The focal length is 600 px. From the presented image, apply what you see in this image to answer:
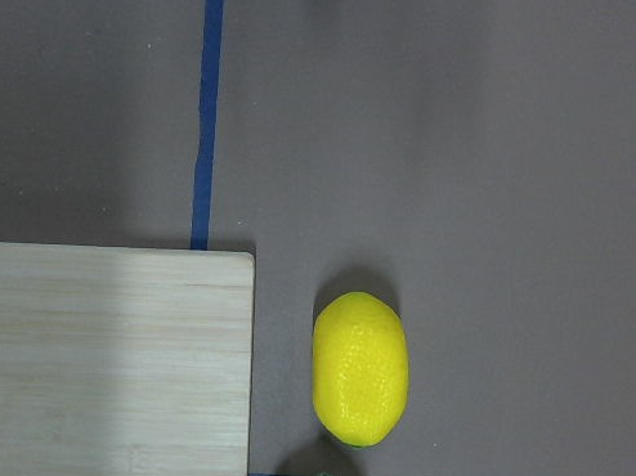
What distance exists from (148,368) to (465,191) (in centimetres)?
20.8

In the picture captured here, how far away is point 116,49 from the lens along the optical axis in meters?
0.323

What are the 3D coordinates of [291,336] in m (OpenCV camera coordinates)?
(-0.016, 0.058, 0.350)

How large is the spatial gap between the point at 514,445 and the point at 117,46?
32.9cm

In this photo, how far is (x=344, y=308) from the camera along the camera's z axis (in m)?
0.323

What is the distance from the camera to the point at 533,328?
1.181 feet

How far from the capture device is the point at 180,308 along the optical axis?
334mm

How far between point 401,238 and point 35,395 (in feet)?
0.749

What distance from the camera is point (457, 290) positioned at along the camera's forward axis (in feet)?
1.160

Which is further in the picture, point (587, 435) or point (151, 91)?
point (587, 435)

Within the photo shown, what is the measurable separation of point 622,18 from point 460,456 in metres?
0.270

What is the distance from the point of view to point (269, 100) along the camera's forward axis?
332 millimetres

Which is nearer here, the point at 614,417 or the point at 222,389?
the point at 222,389

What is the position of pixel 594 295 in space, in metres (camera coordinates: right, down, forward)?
(0.163, 0.034, 0.360)

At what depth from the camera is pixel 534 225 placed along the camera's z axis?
13.86 inches

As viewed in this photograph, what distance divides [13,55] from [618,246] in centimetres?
36.1

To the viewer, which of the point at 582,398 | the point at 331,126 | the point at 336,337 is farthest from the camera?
the point at 582,398

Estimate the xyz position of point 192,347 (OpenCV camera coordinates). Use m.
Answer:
(-0.072, 0.063, 0.337)

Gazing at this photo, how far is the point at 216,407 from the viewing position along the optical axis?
13.48 inches

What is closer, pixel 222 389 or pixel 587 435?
pixel 222 389

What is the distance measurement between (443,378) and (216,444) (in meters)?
0.139

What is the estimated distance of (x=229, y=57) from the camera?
32.7cm

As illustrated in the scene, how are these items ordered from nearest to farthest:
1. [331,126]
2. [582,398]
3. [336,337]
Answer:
[336,337] → [331,126] → [582,398]
